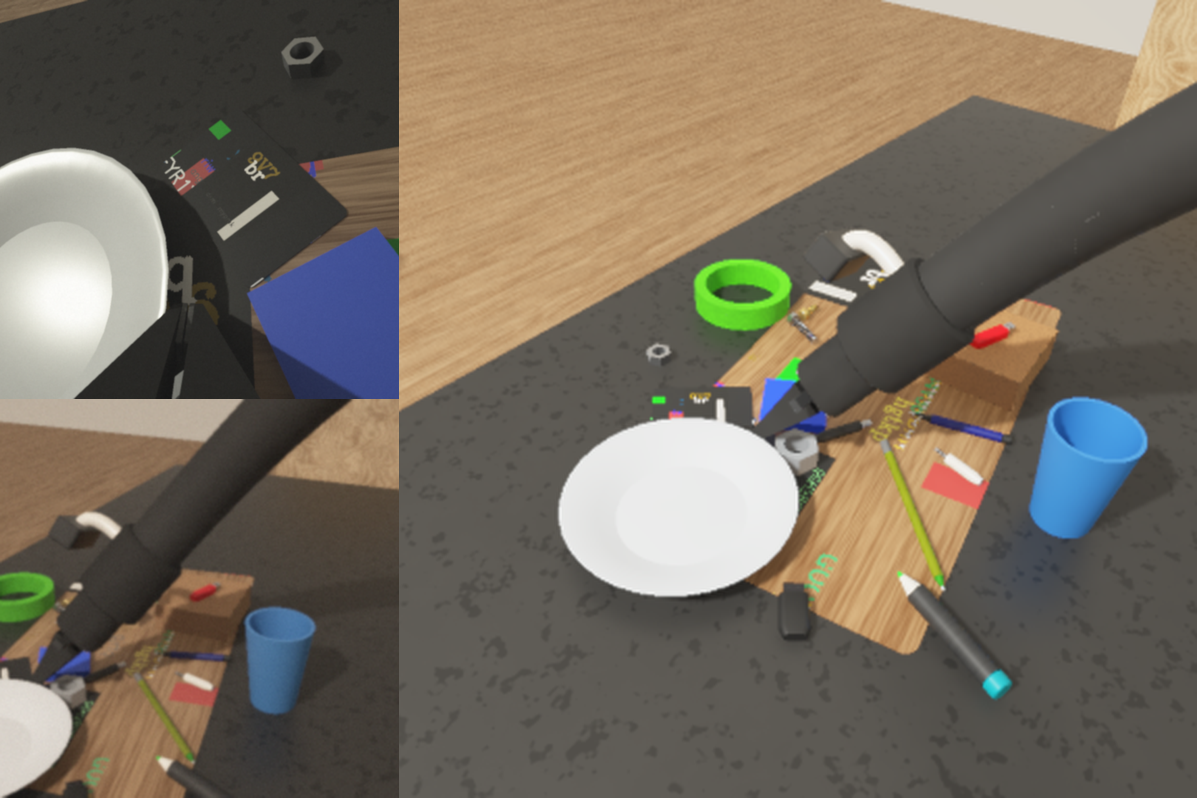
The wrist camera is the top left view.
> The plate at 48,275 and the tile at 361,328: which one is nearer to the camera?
Closer: the tile
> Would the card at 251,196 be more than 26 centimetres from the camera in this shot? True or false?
False.
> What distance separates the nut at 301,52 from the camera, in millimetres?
Depth: 198 millimetres.
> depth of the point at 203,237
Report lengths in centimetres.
It's about 17.0 centimetres away.
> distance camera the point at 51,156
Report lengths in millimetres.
Somewhere near 203 millimetres.
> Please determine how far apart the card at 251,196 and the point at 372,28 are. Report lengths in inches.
Roughly 4.6 inches in a straight line.
